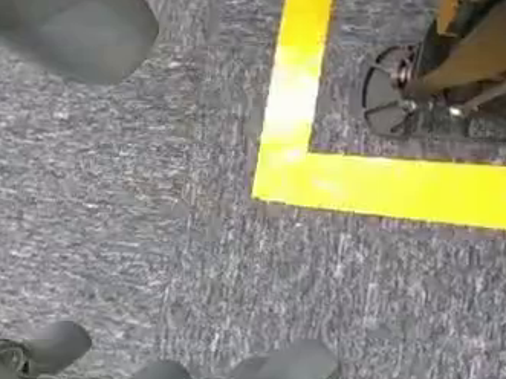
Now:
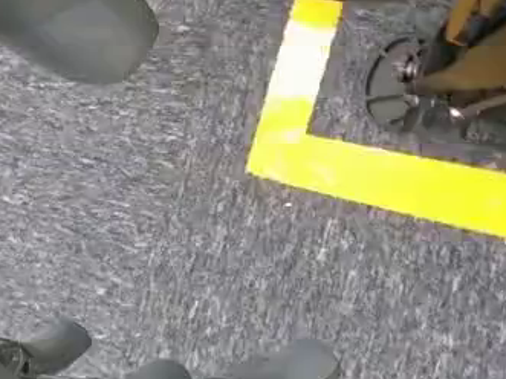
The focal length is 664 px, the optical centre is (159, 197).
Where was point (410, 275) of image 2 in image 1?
[431, 281]
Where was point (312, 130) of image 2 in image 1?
[314, 148]
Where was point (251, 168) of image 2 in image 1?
[257, 193]
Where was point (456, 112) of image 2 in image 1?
[455, 110]
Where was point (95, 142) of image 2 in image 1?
[98, 186]
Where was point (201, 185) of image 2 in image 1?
[208, 216]
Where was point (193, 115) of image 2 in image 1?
[193, 148]
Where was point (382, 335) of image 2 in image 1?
[411, 345]
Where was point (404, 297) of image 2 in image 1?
[428, 304]
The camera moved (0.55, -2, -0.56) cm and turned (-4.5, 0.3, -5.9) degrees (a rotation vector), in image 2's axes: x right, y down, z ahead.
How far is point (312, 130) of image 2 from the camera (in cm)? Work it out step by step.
Same point in image 1: (314, 148)
Lens distortion: small
With the camera's turn undone = (314, 148) rotated by (4.5, -0.3, 5.9) degrees = (319, 112)
Parallax in y = 112 - 130 = -18 px
Pixels from centre = 112 - 197 = -85 px
Depth = (focal length * move down - pixels from centre * move ahead) / parallax = (664 * (-2) - (-85) * (-0.56)) / (-18) = (-1328 - 47.6) / (-18) = -1375.6 / (-18) = 76.4 cm
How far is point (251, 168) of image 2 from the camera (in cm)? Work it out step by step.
Same point in image 1: (257, 193)
Lens distortion: small
With the camera's turn undone = (257, 193) rotated by (4.5, -0.3, 5.9) degrees = (256, 151)
Parallax in y = 151 - 168 = -17 px
Pixels from centre = 151 - 197 = -46 px
Depth = (focal length * move down - pixels from centre * move ahead) / parallax = (664 * (-2) - (-46) * (-0.56)) / (-17) = (-1328 - 25.76) / (-17) = -1353.76 / (-17) = 79.6 cm
